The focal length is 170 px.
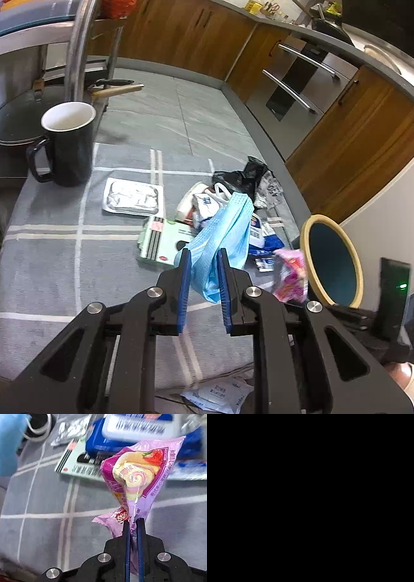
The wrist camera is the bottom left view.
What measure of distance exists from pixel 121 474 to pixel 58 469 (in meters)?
0.193

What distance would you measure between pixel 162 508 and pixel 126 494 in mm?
92

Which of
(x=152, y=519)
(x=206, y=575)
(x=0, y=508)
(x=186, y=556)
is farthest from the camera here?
(x=0, y=508)

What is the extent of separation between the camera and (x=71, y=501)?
258 mm

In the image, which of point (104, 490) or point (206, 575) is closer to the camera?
point (206, 575)

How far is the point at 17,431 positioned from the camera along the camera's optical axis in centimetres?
14.1

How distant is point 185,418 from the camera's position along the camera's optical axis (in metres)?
0.178

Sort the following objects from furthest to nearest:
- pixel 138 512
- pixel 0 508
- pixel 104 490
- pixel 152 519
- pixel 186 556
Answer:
pixel 0 508 → pixel 104 490 → pixel 152 519 → pixel 186 556 → pixel 138 512

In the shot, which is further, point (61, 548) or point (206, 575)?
point (61, 548)

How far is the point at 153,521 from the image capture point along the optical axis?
180 mm

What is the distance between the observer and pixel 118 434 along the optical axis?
18.8 cm

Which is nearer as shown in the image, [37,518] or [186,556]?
[186,556]

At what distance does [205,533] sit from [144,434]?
13.2cm

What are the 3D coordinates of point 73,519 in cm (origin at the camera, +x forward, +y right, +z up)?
(24.2, -4.5, -3.2)

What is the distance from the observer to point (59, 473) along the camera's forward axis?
297 millimetres

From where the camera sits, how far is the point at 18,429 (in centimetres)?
14.0

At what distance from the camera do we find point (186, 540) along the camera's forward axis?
0.153m

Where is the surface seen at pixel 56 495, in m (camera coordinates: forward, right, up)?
(0.280, -0.082, 0.003)

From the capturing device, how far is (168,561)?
0.241ft

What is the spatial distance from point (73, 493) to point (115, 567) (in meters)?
0.195

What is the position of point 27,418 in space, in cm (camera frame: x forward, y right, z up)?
(14.4, -8.1, 7.7)

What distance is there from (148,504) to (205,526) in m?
0.085

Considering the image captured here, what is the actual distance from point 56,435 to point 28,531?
219 mm
